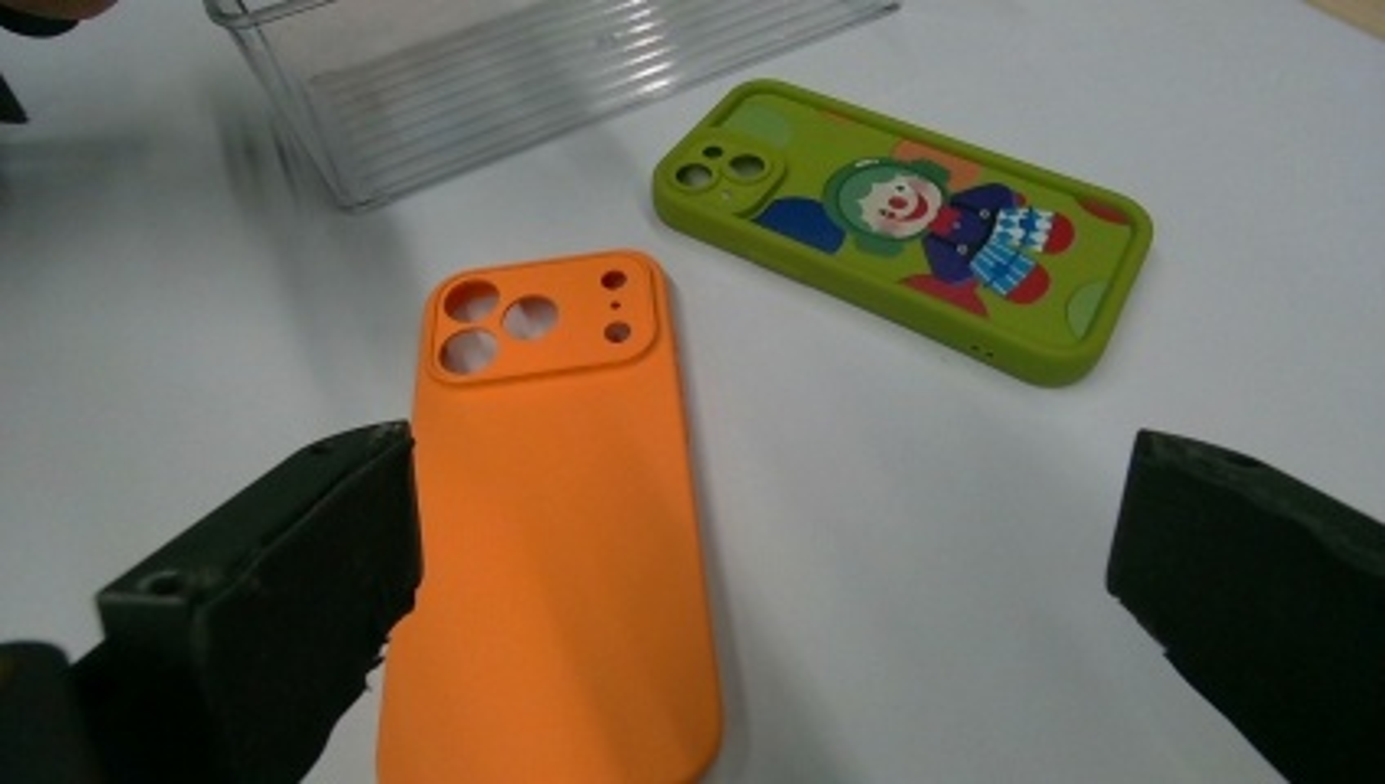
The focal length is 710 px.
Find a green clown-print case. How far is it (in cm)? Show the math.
Position in the image: (984, 249)
Endpoints: (696, 126), (1120, 307)
Apparent size = √((1120 - 696)² + (307 - 126)²) = 461 px
Actual size ≈ 15.0 cm
Distance = focal length · actual size / apparent size = 710 · 15.0 / 461 = 23.1 cm
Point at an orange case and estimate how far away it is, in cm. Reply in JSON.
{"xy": [550, 664], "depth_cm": 15.9}
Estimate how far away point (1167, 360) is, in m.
0.207
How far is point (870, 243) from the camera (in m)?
0.223
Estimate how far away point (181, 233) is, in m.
0.265
